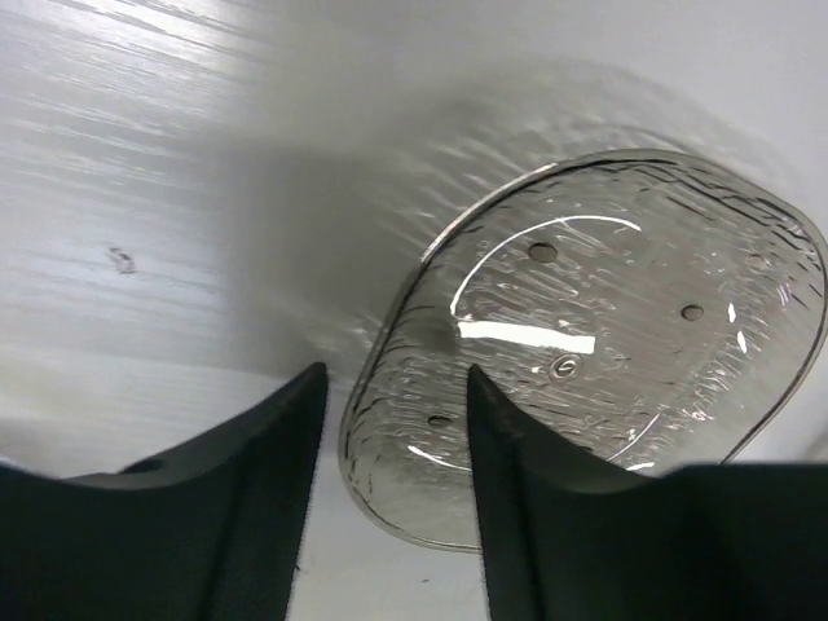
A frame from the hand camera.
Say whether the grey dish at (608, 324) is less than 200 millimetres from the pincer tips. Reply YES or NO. YES
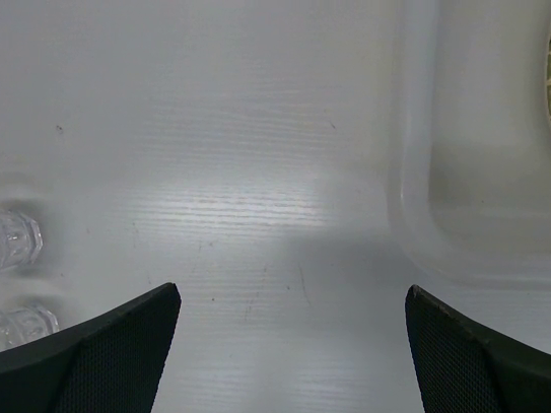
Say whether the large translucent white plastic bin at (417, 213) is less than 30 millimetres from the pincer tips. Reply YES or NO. NO
